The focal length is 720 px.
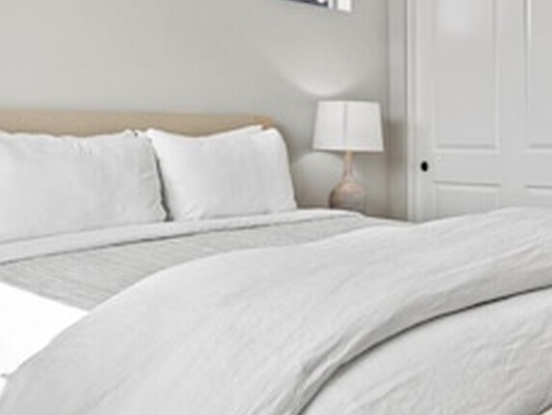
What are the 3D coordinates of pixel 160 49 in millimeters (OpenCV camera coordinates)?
(-486, -707, 3323)

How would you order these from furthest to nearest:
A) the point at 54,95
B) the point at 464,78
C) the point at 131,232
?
the point at 464,78 → the point at 54,95 → the point at 131,232

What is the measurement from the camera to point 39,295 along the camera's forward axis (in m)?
1.82

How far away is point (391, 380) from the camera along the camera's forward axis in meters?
1.02

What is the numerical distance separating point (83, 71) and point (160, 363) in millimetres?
2189

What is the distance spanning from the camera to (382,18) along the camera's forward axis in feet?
13.7

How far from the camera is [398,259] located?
141 cm

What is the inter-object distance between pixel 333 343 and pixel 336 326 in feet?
0.11

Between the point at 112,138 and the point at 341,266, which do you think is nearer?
the point at 341,266

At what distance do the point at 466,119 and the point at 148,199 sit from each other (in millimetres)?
1907

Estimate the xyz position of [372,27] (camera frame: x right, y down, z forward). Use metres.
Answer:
(0.57, -1.05, 4.14)

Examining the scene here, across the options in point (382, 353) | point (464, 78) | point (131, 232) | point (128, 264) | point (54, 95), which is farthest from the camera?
point (464, 78)

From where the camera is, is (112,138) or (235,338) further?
(112,138)

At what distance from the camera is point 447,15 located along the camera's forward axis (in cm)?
392

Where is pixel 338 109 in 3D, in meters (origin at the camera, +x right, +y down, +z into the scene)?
(0.34, -0.51, 3.72)

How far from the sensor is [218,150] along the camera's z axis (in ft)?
9.88

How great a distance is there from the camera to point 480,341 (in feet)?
3.72

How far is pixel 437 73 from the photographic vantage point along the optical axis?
13.2 ft

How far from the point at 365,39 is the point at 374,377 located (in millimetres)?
3334

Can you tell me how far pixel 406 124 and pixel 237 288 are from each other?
10.3ft

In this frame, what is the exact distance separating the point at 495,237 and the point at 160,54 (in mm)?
2140

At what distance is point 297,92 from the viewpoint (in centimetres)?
383

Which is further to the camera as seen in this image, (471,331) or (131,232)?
(131,232)
